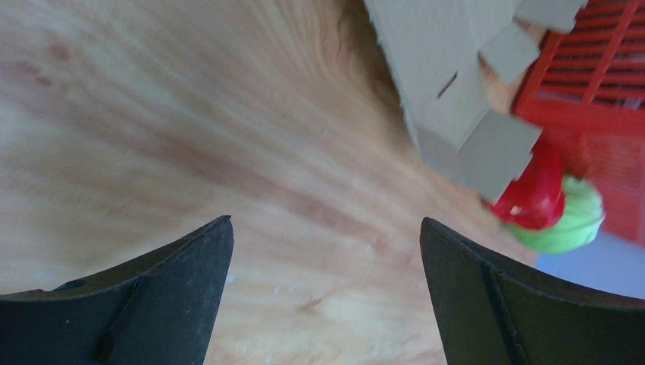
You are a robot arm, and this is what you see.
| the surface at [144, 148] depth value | 13.8 cm |
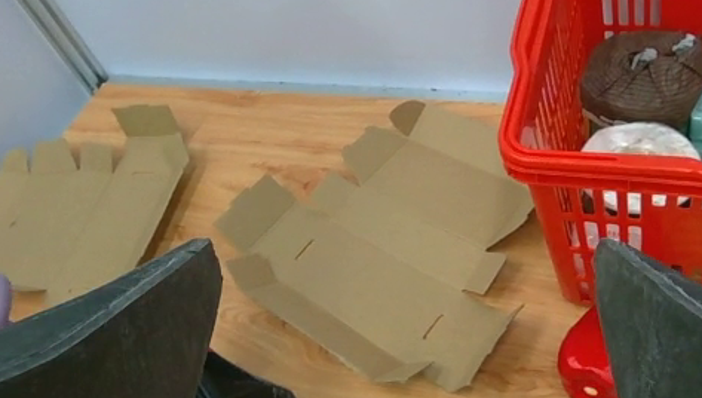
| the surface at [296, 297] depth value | 66.8 cm |
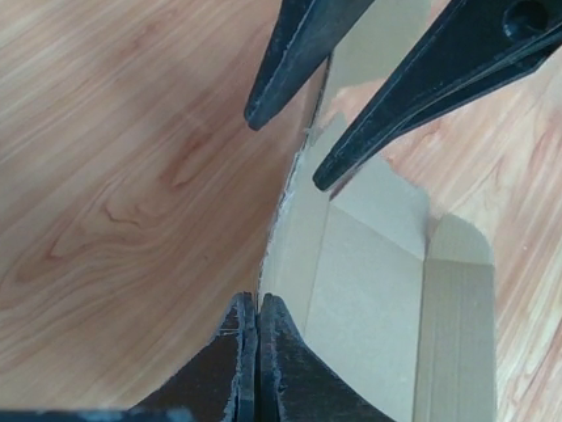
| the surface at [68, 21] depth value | 35.5 cm |
